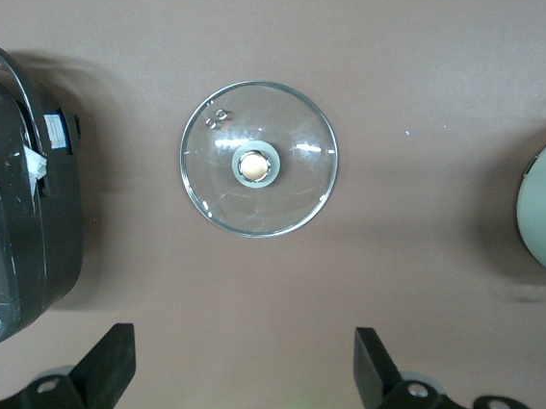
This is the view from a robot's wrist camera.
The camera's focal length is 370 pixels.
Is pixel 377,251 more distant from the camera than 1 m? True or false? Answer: false
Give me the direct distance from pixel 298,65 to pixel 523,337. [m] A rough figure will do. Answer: approximately 0.59 m
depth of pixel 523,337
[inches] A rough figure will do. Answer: approximately 25 in
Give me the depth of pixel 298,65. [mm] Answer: approximately 548 mm
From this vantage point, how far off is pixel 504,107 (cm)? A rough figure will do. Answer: approximately 55 cm
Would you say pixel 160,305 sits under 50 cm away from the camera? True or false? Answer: false
